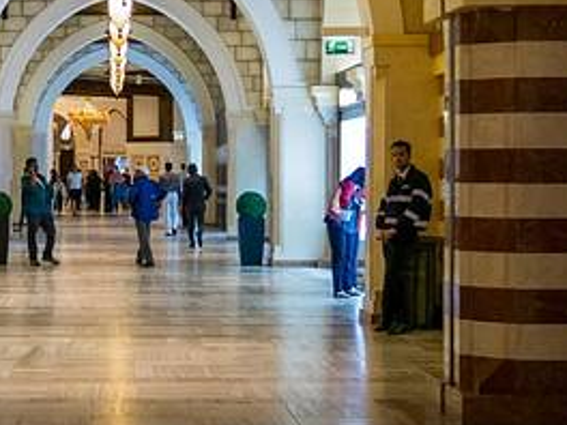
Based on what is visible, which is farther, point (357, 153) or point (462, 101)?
point (357, 153)

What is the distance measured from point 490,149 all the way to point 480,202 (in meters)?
0.26

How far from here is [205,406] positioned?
7548mm

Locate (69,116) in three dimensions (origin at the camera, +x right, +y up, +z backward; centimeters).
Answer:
(-718, 320, -4824)

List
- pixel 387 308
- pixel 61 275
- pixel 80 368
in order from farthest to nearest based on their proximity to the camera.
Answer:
pixel 61 275, pixel 387 308, pixel 80 368

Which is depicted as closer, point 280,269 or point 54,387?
point 54,387

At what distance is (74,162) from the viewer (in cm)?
4785

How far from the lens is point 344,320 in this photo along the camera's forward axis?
11778 millimetres

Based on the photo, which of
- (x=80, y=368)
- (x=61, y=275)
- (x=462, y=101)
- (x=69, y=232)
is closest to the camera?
(x=462, y=101)

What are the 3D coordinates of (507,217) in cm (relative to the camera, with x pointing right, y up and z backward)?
(103, -2, -682)

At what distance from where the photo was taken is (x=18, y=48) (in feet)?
67.2

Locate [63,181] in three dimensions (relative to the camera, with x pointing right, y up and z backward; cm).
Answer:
(-630, 88, -4116)

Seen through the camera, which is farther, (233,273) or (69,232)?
(69,232)

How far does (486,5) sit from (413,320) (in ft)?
15.3

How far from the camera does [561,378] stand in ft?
22.7

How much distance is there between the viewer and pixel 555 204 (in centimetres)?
684

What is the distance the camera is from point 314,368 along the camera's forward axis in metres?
9.07

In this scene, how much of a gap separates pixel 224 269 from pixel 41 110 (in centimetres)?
1447

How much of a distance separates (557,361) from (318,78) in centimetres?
1030

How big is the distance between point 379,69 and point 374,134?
540 mm

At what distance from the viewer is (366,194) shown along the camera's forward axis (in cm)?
1188

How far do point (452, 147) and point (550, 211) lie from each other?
0.59m

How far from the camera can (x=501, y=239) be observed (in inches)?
269
